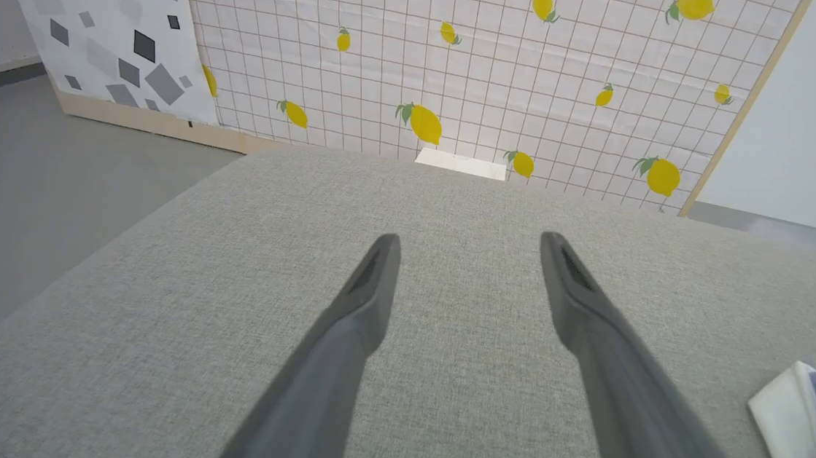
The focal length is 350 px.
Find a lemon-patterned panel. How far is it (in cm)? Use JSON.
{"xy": [502, 57], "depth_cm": 76.3}
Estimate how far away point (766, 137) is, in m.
0.926
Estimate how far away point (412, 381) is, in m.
0.183
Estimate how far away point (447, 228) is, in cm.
29.6
